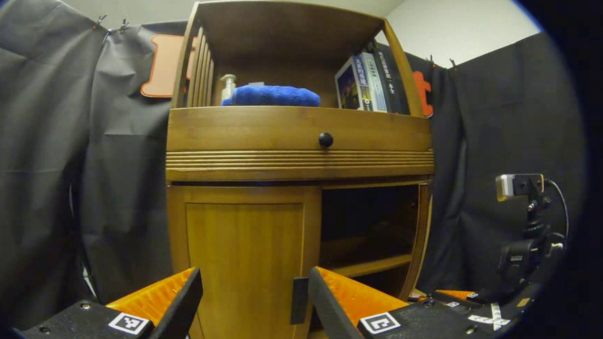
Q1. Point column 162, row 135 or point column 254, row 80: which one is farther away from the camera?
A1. point column 254, row 80

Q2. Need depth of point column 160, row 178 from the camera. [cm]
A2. 63.1 cm

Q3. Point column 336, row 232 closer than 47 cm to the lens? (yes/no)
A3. no

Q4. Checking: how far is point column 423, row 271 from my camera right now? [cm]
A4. 77.0 cm

